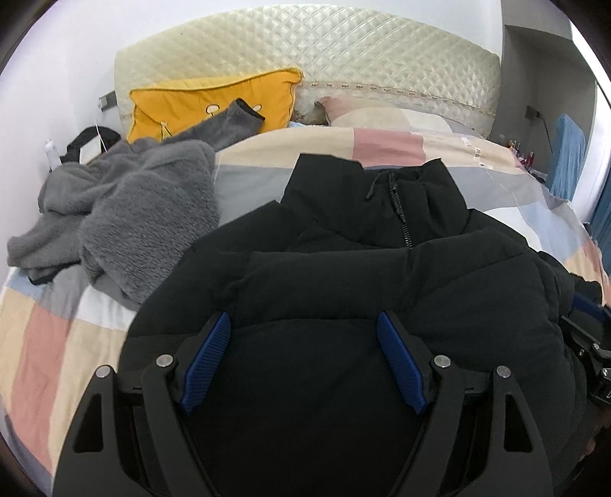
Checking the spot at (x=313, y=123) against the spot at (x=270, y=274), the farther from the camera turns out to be the spot at (x=313, y=123).
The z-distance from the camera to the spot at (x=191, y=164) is 30.9 centimetres.
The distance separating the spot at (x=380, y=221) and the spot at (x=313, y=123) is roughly 72.7 centimetres.
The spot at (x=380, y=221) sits 21.8 centimetres from the camera.
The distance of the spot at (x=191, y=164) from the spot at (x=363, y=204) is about 25.7 centimetres.
